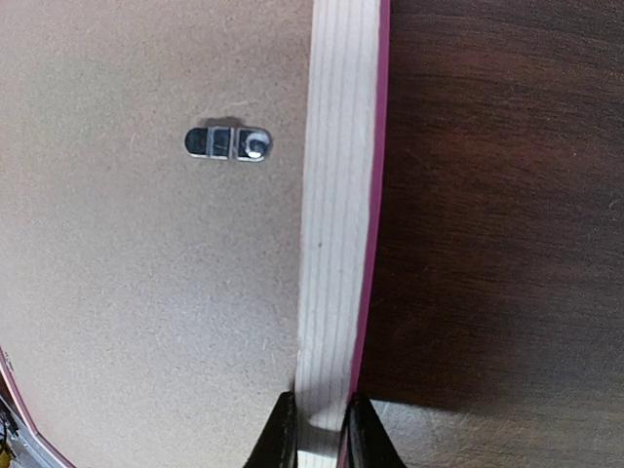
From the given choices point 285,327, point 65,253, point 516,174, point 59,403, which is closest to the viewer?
point 516,174

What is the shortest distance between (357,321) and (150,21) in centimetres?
11.6

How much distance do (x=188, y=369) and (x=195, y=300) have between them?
0.095 feet

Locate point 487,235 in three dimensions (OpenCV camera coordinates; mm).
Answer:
(43, 1, 75)

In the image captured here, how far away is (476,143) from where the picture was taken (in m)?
0.07

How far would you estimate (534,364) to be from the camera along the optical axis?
77 millimetres

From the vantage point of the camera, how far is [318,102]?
0.235ft

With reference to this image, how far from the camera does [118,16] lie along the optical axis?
94mm

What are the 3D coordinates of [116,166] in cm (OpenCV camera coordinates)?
(-7.3, -2.4, 10.3)

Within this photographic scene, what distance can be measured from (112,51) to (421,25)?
110 millimetres

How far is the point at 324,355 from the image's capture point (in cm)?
7.9

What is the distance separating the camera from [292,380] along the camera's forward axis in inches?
3.75

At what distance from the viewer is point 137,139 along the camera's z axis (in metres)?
0.10

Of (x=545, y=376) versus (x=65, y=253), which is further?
(x=65, y=253)

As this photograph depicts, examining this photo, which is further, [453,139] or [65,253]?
[65,253]

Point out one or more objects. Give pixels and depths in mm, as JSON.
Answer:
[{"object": "pink-edged rail", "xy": [336, 195], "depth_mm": 74}]

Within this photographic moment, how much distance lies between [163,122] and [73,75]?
69 mm

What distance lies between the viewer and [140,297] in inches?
4.35
